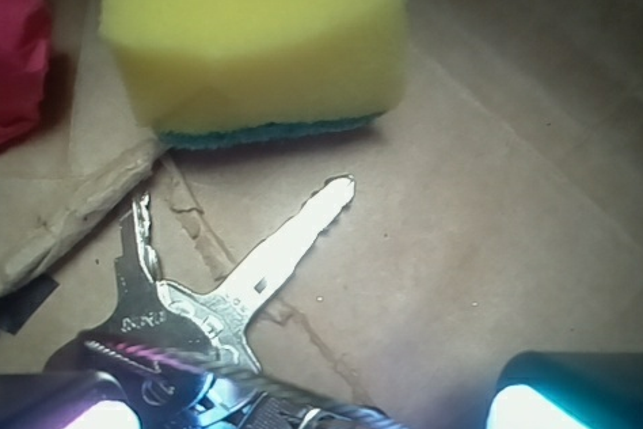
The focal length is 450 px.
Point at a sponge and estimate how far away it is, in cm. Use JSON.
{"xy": [252, 25], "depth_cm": 6.3}
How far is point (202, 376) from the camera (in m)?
0.084
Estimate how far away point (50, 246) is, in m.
0.082
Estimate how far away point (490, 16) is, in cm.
9.3
